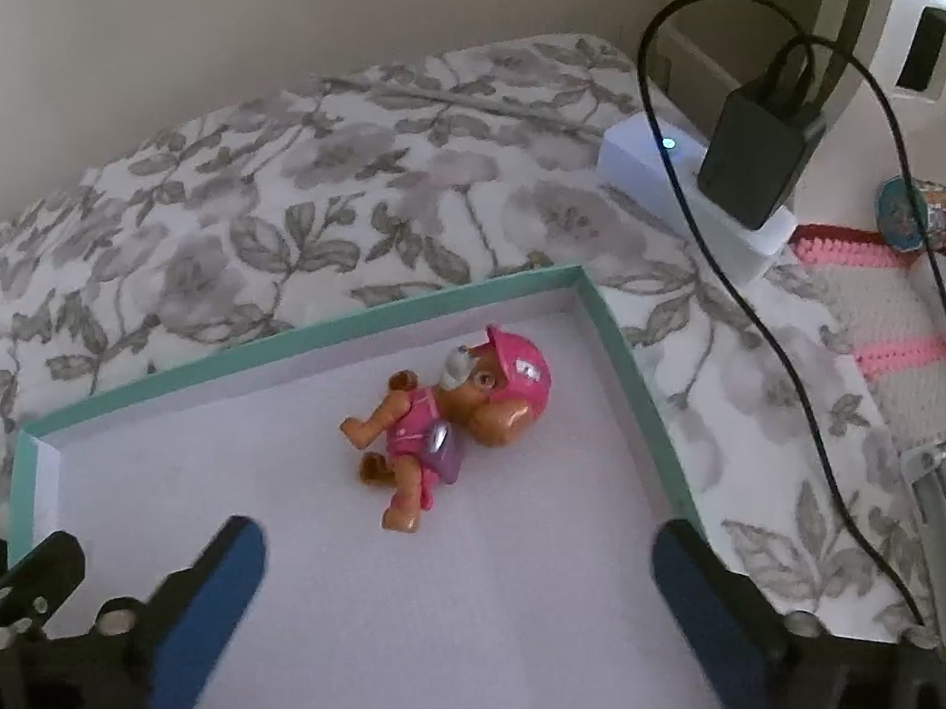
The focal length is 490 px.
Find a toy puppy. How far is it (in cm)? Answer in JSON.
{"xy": [491, 392], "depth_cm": 16.5}
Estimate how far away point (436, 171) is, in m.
0.269
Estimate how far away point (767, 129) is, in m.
0.156
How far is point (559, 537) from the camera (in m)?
0.173
